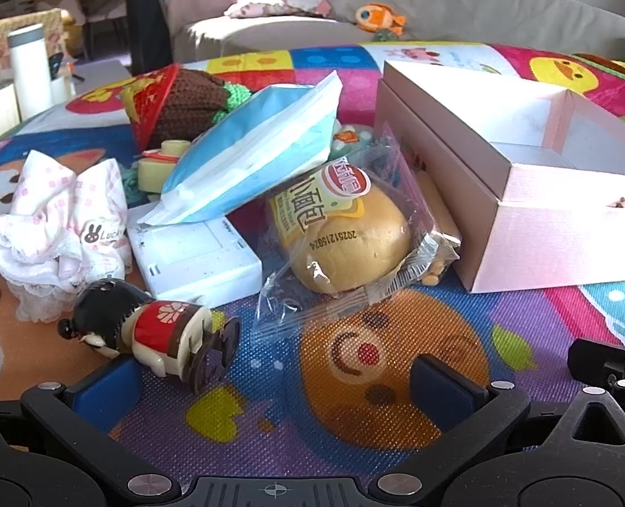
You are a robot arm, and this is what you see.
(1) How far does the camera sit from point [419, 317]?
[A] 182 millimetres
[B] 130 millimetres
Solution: A
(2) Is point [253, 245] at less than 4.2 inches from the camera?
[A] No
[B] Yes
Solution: A
